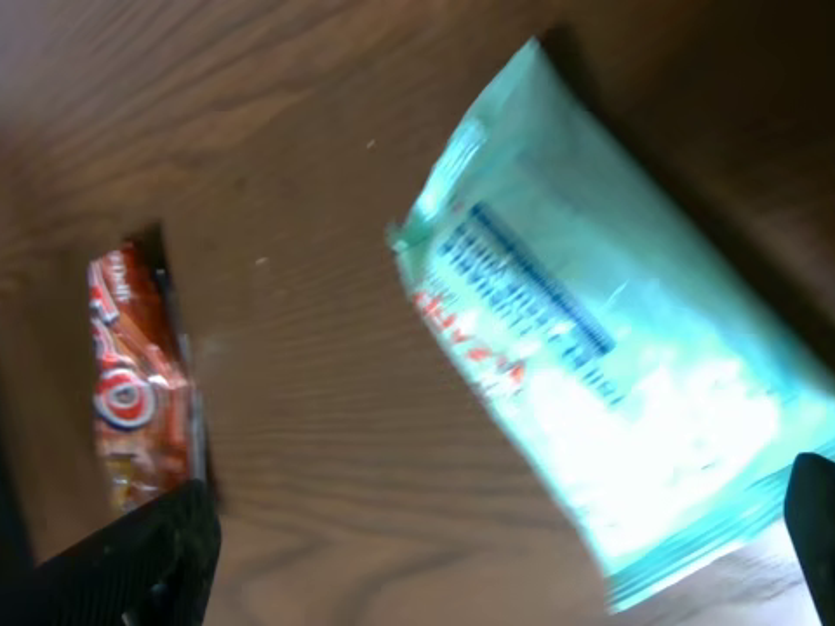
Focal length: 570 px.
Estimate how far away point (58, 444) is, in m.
0.418
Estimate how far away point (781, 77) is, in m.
0.125
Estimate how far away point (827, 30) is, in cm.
11.9
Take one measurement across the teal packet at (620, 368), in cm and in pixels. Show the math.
Actual size ≈ 12.1 cm
Opposite edges: (427, 182), (776, 519)
Size in pixels = √((776 - 427)² + (519 - 182)²) = 485 px
